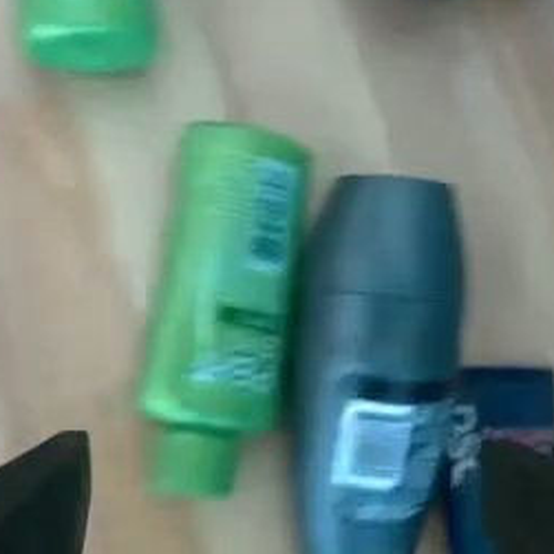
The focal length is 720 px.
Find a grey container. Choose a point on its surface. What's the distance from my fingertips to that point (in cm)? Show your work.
Where the fingertips would meet: at (288, 465), depth ≈ 11.0 cm
Grey container: at (380, 270), depth ≈ 19.6 cm
Forward = object depth - fingertip depth = 19.6 - 11.0 = 8.6 cm
Right of the fingertips ≈ 3.3 cm
Down from the fingertips ≈ -3.8 cm
Distance = sqrt(forward^2 + right^2 + down^2) = sqrt(8.6^2 + 3.3^2 + (-3.8)^2) = 10.0 cm
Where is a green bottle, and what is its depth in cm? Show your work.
Position in the image: (212, 374)
Edge pixels: (195, 498), (246, 126)
Span in pixels = sqrt((246 - 195)^2 + (498 - 126)^2) = 375 px
Physical span ≈ 10.7 cm
Distance = focal length * physical span / span in pixels = 720 * 10.7 / 375 = 20.5 cm
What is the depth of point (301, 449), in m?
0.203
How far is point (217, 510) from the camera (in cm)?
21.5
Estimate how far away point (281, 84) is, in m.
0.240
